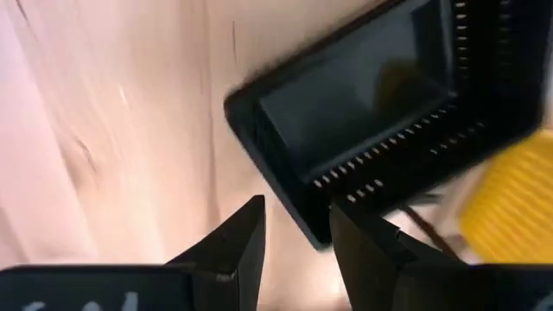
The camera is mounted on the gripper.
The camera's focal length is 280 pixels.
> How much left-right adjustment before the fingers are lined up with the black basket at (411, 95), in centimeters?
Seen from the wrist camera, the black basket at (411, 95) is offset from the fingertips by 9.0 cm to the right.
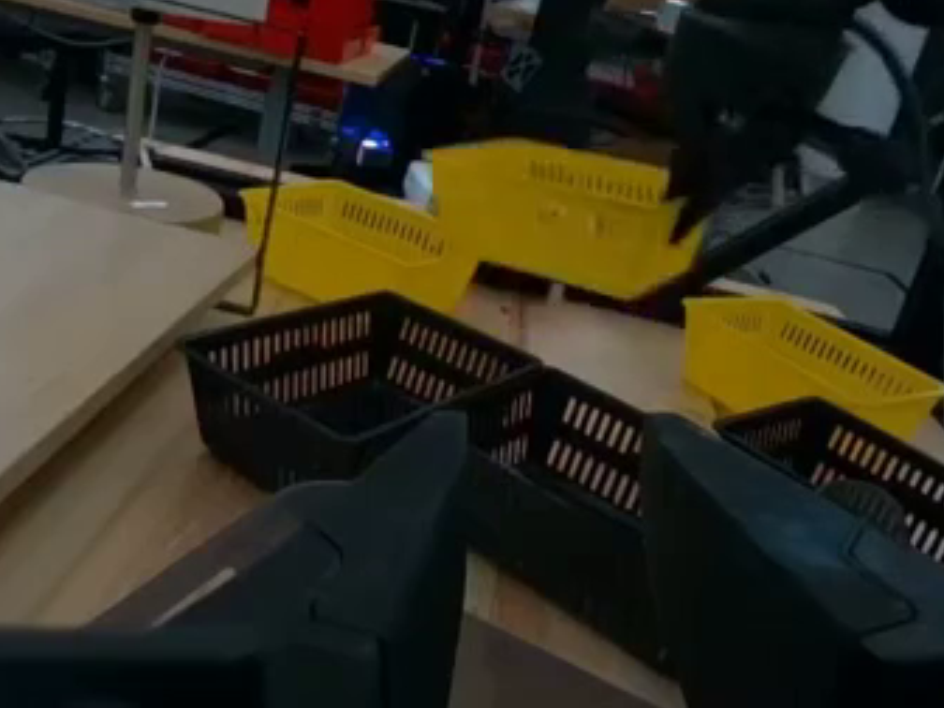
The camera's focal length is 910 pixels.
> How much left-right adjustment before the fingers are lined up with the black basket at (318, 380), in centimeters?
Seen from the wrist camera, the black basket at (318, 380) is offset from the fingertips by 10.5 cm to the left.
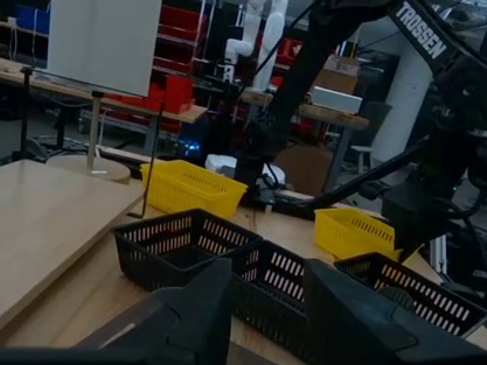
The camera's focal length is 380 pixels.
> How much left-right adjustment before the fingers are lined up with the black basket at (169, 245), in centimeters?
Seen from the wrist camera, the black basket at (169, 245) is offset from the fingertips by 10.5 cm to the left.
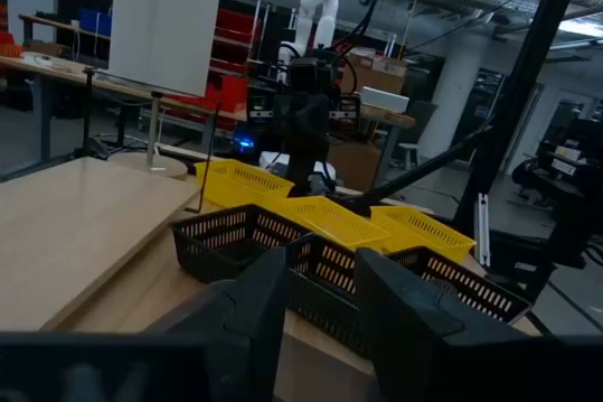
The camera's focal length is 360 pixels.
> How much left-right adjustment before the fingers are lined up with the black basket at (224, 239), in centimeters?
Seen from the wrist camera, the black basket at (224, 239) is offset from the fingertips by 10.7 cm to the left.
